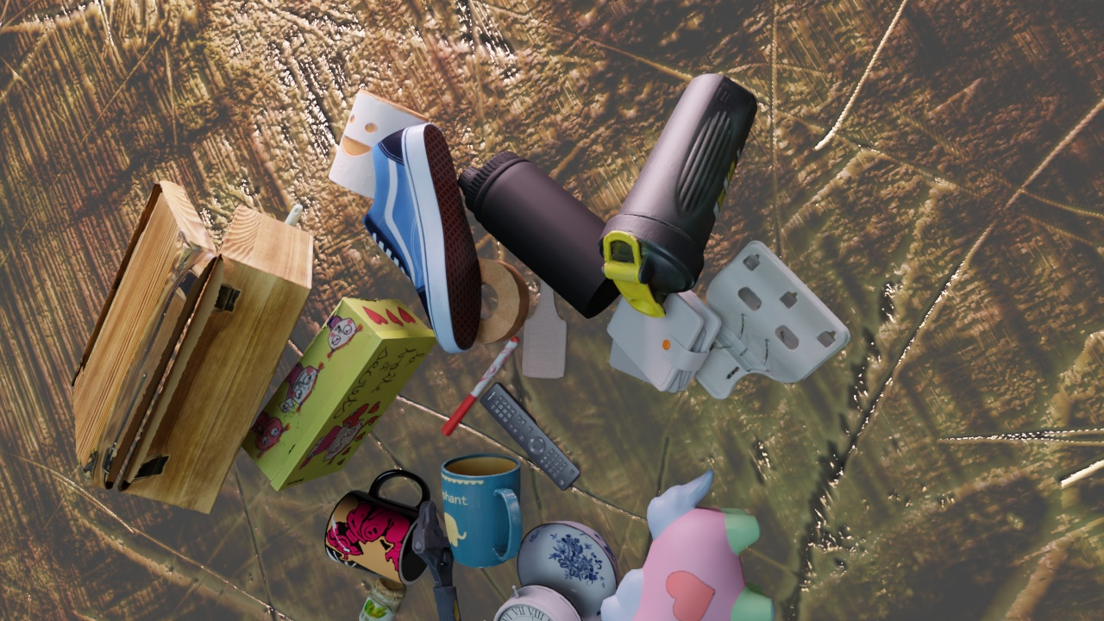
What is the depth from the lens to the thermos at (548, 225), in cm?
81.5
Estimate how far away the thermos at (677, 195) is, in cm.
72.5
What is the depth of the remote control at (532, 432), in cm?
86.0
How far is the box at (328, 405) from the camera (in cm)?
89.0
